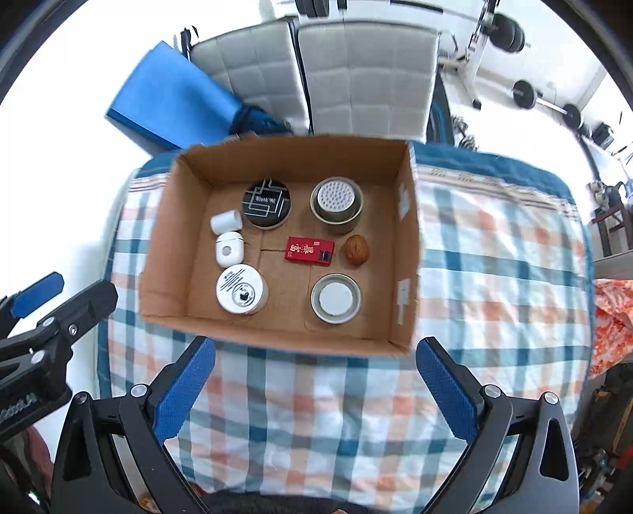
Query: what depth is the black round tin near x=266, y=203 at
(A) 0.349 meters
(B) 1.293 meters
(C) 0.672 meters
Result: (A)
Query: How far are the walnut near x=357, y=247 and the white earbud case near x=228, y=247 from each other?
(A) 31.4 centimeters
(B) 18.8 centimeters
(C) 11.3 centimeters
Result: (B)
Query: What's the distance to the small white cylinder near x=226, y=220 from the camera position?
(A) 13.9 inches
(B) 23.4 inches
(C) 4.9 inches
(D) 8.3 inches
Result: (A)
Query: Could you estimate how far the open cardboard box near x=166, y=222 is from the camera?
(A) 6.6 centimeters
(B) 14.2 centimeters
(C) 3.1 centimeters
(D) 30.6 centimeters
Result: (D)
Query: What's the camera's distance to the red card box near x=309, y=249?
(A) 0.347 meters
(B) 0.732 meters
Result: (A)
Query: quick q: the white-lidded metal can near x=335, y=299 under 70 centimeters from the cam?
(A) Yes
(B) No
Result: (A)
